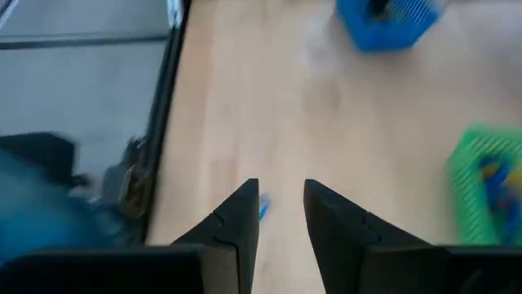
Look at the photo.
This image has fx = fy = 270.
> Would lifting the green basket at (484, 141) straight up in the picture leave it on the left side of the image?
No
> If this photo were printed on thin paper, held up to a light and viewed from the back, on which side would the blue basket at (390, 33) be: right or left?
Left
